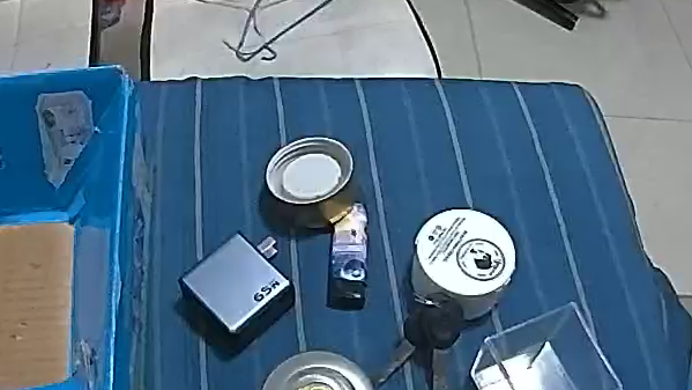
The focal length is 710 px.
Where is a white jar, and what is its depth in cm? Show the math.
Position in the image: (462, 264)
Edges: (415, 239), (509, 283)
Size in pixels = √((509 − 415)² + (283 − 239)²) = 104 px
Actual size ≈ 6.7 cm
Depth = focal length × actual size ÷ size in pixels = 710 × 6.7 ÷ 104 = 45.7 cm
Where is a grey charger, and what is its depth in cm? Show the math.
Position in the image: (237, 295)
Edges: (206, 312), (269, 261)
Size in pixels = √((269 − 206)² + (312 − 261)²) = 81 px
Actual size ≈ 5.2 cm
Depth = focal length × actual size ÷ size in pixels = 710 × 5.2 ÷ 81 = 45.6 cm
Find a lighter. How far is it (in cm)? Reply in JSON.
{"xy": [350, 270], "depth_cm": 47.7}
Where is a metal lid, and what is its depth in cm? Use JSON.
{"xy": [306, 173], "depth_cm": 49.7}
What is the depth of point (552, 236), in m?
0.519
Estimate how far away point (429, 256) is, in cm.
46.1
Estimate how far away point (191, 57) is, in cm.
96.4
